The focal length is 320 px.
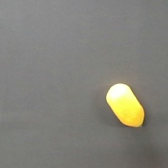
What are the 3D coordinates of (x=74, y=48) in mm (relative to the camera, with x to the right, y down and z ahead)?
(-16, -63, 568)

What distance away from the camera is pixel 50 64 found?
1.877 feet

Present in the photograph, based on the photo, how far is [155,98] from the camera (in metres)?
0.579

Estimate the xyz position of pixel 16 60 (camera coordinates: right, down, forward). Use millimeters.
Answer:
(-120, -43, 572)

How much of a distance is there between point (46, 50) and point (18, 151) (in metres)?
0.197

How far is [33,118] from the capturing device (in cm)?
58.6

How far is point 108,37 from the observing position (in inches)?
22.23

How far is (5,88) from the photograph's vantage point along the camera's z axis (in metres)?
0.579

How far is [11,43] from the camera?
56.8 cm

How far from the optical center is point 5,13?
56.0cm

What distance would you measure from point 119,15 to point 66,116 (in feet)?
0.670

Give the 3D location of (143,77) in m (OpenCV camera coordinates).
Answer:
(0.109, -0.012, 0.574)

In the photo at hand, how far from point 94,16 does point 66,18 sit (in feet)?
0.164

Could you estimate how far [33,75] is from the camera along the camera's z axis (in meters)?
0.575

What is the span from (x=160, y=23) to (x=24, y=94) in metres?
0.274

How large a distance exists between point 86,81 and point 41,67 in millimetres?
84

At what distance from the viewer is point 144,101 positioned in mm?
580
